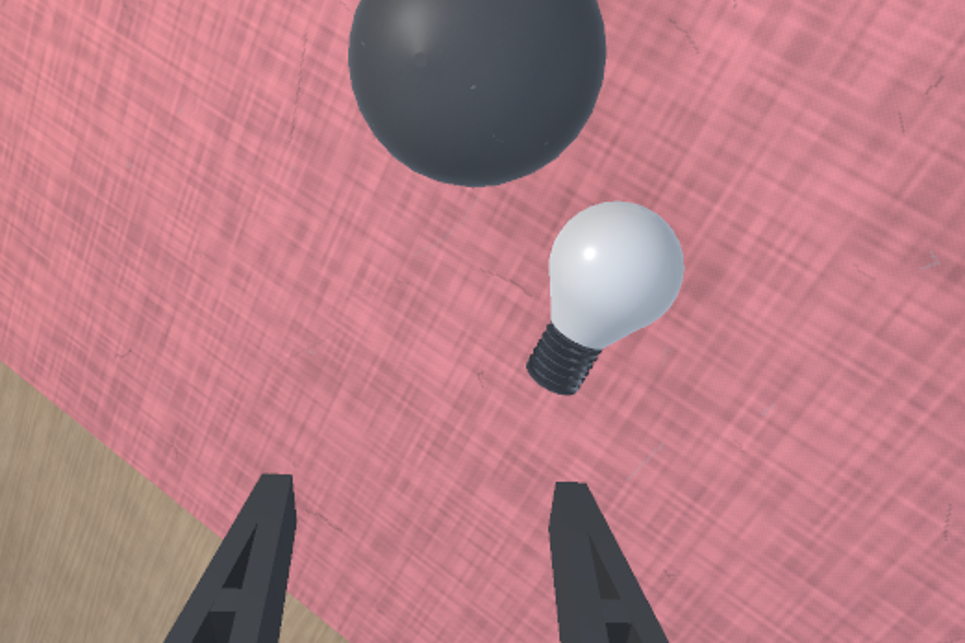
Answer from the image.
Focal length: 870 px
Lateral offset direction of the bulb near (x=604, y=288) relative to the TCP: left or right?
A: right
B: left
Answer: A
How far must you still advance to be level with the spot at pixel (x=73, y=4)?
A: 9.1 inches
B: 2.0 inches
C: 4.3 inches
D: 0.9 inches
Answer: A
is the spot at pixel (x=936, y=160) on the gripper's right side
A: No
B: Yes
Answer: B
gripper pushed 8 inches where it points... still short of the bulb near (x=604, y=288)?
A: No
B: Yes
Answer: A
Along the approach axis, how far is the ball near (x=476, y=71) ahead of the jaws?
A: 2.1 inches
B: 4.0 inches
Answer: B
What is the Euclidean distance from the gripper fingertips to the spot at pixel (x=752, y=238)?
A: 5.9 inches
B: 11.8 inches
C: 2.9 inches
Answer: A
Quick check: fingertips to the spot at pixel (x=936, y=160), along the approach axis, how far?
A: 12.2 inches
B: 7.3 inches
C: 2.6 inches
D: 4.4 inches
Answer: D
I'm aiming for the spot at pixel (x=73, y=4): left or right from here?
A: right
B: left
Answer: B
